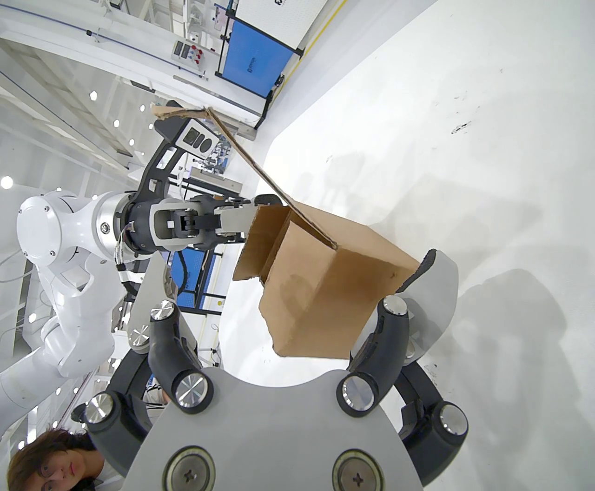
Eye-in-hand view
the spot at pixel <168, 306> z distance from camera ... 8.6 centimeters
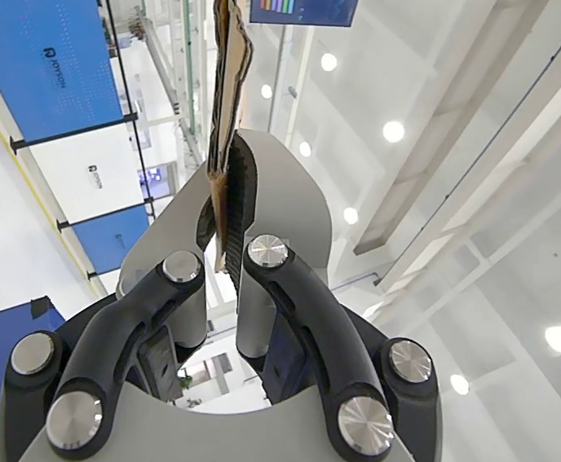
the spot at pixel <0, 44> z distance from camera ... 251.8 centimeters
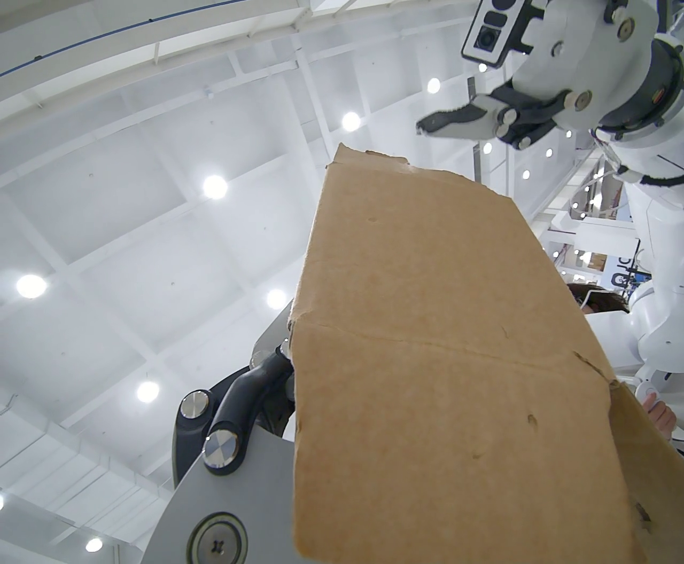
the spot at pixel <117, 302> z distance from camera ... 382.2 centimeters
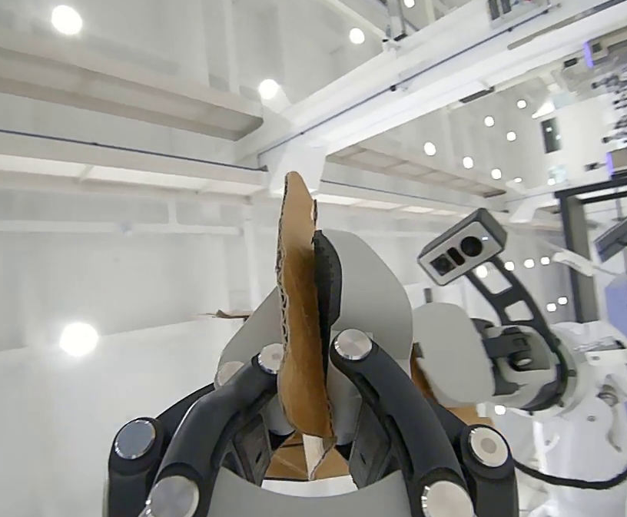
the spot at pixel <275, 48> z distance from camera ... 412.5 centimeters
